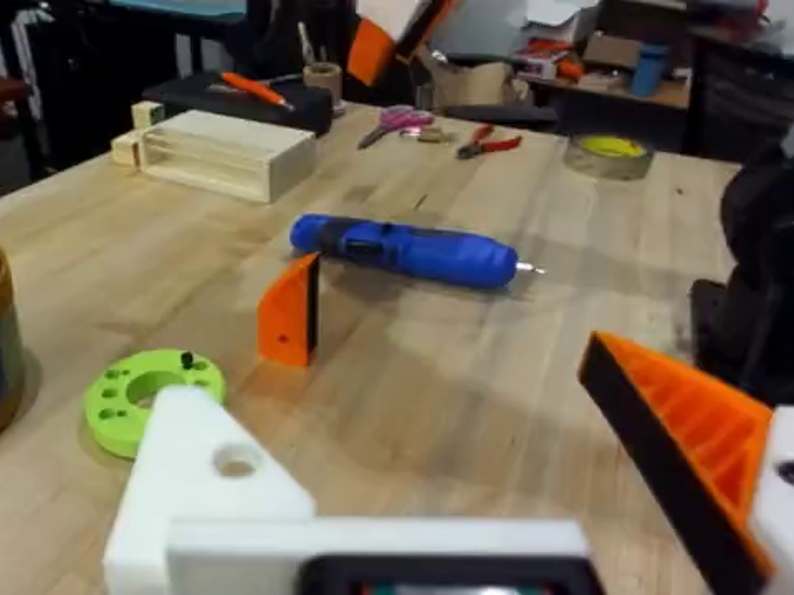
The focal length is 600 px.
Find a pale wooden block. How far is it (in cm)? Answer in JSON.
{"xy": [240, 157], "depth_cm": 68.1}
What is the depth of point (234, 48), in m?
1.69
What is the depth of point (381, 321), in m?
0.49
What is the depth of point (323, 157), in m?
0.80
